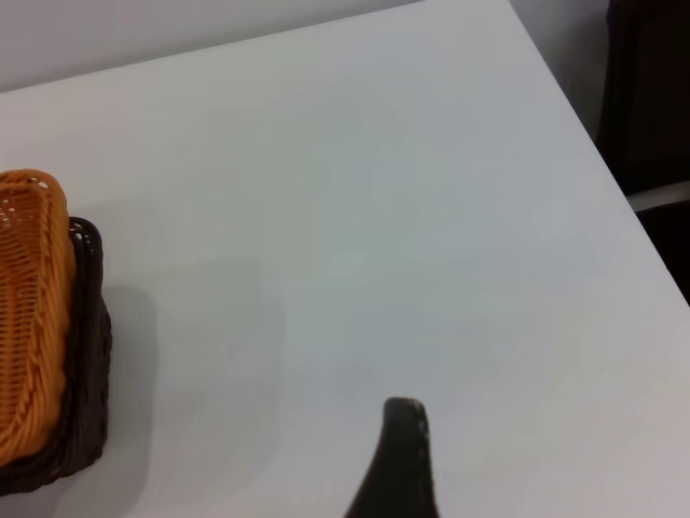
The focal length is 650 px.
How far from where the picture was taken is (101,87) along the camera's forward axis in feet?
2.38

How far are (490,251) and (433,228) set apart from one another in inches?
2.08

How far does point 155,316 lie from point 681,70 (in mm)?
611

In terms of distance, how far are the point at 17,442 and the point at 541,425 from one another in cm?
33.7

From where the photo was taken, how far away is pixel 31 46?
756 millimetres

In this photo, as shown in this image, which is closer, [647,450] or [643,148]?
[647,450]

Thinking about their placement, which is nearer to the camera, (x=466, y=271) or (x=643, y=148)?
(x=466, y=271)

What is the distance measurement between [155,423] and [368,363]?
16.8cm

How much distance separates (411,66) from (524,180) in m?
0.19

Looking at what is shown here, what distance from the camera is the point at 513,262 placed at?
21.49 inches

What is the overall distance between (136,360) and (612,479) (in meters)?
0.36

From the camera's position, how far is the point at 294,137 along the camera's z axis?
651mm

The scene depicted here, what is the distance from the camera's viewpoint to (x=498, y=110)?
64.2 cm

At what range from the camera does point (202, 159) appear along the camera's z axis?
0.65 meters

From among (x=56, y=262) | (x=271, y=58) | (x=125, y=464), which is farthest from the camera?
(x=271, y=58)

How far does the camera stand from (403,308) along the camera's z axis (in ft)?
1.75

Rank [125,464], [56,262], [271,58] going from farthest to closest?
[271,58]
[125,464]
[56,262]

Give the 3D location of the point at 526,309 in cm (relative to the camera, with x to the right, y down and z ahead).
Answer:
(14.9, 3.5, 52.2)

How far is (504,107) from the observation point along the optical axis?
2.111 ft

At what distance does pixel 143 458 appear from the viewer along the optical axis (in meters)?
0.49

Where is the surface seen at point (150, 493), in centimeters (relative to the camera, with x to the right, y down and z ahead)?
(-13.5, 16.3, 47.3)

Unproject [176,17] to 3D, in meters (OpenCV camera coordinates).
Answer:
(-0.186, -0.283, 0.757)
